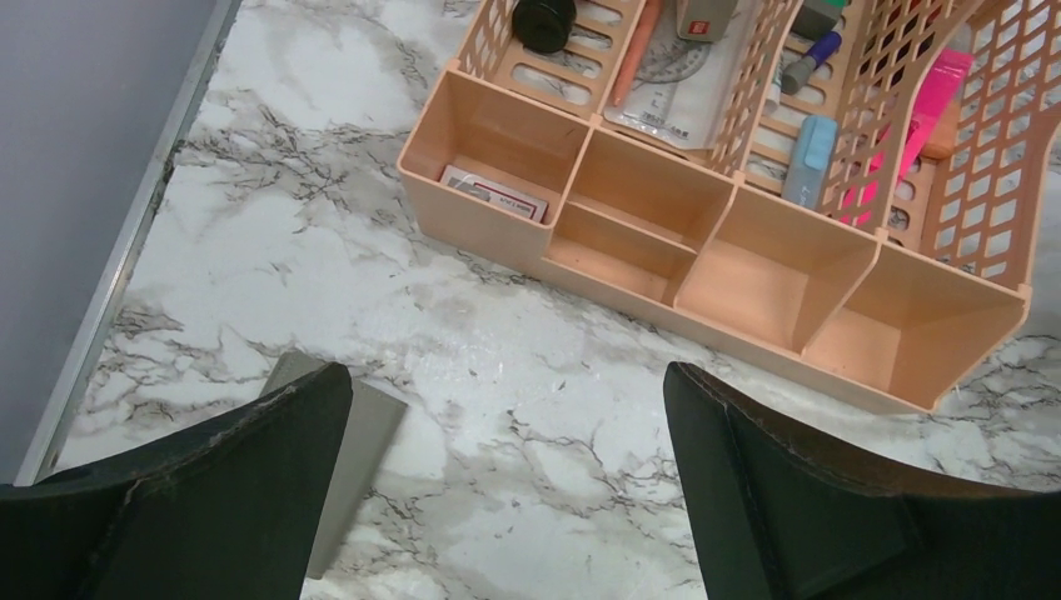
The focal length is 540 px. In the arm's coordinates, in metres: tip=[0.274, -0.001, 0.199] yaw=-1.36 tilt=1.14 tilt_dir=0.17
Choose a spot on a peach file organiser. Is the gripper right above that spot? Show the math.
Peach file organiser: pixel (871, 305)
Going straight down, the gripper lands at: (498, 418)
Offset right in the picture ≈ 0.236 m
Offset up in the picture ≈ 0.068 m
Picture right, in the arm's axes = (cos(yaw), sin(yaw)) = (cos(-1.36), sin(-1.36)) = (0.209, -0.978)
Picture up, in the arm's axes = (-sin(yaw), cos(yaw)) = (0.978, 0.209)
Move = offset right · picture right + offset up · picture up = 0.236 · (0.209, -0.978) + 0.068 · (0.978, 0.209) = (0.116, -0.217) m
Target = tip + move = (0.274, -0.001) + (0.116, -0.217) = (0.390, -0.218) m
Length of the move = √(0.116² + (-0.217)²) = 0.246 m
Lined up (within 0.02 m)? 0.246 ≥ 0.02, so no
